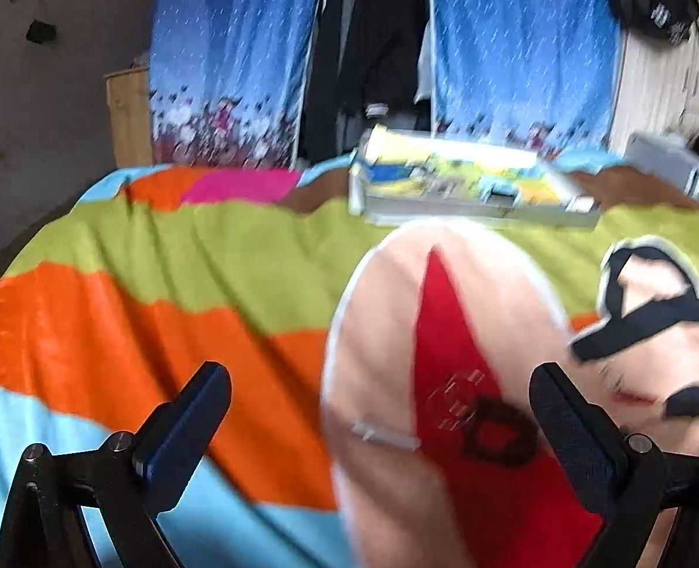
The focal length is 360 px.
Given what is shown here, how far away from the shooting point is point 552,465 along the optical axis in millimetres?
242

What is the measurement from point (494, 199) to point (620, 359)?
0.258 meters

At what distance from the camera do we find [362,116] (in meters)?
1.139

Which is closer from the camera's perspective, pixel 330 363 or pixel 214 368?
pixel 214 368

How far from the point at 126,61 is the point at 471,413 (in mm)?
2776

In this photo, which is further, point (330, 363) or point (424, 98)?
point (424, 98)

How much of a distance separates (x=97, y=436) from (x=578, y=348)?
481mm

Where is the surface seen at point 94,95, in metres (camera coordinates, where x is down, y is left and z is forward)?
(-1.162, 1.684, 1.636)

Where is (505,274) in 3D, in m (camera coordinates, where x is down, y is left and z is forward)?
(-0.009, -0.182, 0.390)

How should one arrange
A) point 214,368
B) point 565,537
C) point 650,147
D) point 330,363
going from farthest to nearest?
point 650,147
point 330,363
point 565,537
point 214,368

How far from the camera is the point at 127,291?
1.198ft

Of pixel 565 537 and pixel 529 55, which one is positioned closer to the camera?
pixel 565 537

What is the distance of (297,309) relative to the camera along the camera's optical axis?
36.9 centimetres

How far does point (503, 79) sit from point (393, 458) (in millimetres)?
1121

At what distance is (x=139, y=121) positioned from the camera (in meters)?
1.258

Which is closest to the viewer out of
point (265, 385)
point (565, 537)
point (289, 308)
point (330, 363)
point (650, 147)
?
point (565, 537)

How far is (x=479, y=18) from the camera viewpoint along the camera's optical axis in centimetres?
82.3

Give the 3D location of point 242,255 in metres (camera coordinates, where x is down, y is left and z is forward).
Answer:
(-0.034, 0.132, 0.427)

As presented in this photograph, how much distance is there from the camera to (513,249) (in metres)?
0.400

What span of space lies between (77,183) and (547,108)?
2591 mm

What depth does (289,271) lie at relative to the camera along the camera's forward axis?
0.399 metres

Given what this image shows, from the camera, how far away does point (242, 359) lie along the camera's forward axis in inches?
12.19

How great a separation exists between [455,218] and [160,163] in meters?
1.149
